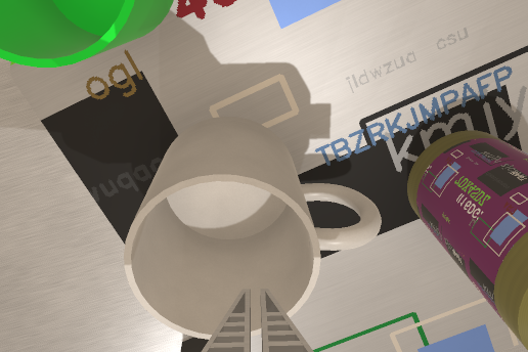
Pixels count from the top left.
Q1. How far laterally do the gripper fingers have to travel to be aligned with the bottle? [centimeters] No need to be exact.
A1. The sideways correction needed to align the end effector with the bottle is 10 centimeters to the right.

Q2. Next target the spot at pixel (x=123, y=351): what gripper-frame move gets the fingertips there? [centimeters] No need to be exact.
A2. To touch the spot at pixel (x=123, y=351), the robot must shift its gripper 9 centimeters to the left, 14 centimeters down and 11 centimeters forward.

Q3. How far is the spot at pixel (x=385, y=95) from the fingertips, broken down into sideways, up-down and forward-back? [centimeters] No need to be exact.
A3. For the jaws to reach the spot at pixel (x=385, y=95), they need to travel 8 centimeters to the right, 4 centimeters up and 12 centimeters forward.

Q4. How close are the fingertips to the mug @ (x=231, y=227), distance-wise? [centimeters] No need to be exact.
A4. The mug @ (x=231, y=227) sits 12 centimeters from the gripper's fingertips.

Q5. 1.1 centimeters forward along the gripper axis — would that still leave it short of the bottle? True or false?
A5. true

